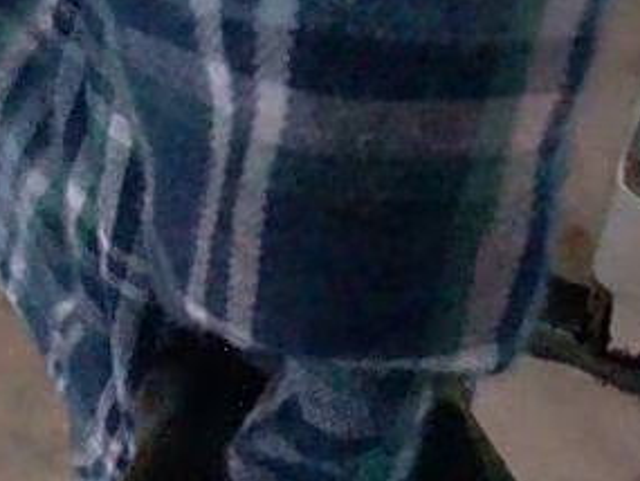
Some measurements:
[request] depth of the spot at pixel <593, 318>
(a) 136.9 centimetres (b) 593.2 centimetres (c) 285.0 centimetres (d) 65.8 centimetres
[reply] d
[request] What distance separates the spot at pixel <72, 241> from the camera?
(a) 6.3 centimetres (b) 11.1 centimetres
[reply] b
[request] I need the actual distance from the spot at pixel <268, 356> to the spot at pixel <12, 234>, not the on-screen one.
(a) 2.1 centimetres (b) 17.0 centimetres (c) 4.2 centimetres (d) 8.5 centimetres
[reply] d
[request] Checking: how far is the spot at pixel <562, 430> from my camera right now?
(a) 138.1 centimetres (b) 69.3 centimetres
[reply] b
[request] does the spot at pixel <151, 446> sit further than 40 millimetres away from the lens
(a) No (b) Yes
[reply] b
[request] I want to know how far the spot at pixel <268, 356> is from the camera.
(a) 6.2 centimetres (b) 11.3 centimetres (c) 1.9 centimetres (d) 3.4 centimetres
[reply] a
